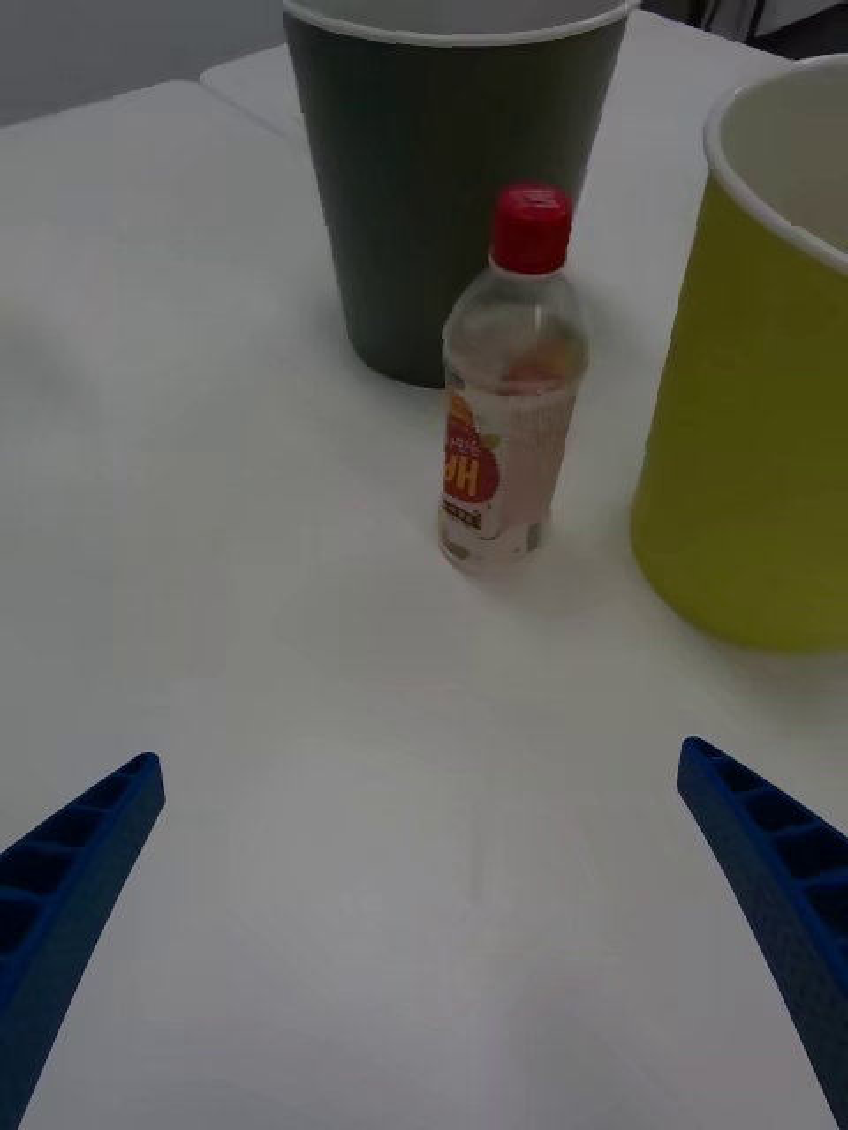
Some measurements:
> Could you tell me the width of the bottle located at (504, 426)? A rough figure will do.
around 6 centimeters
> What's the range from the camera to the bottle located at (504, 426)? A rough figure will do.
around 32 centimeters
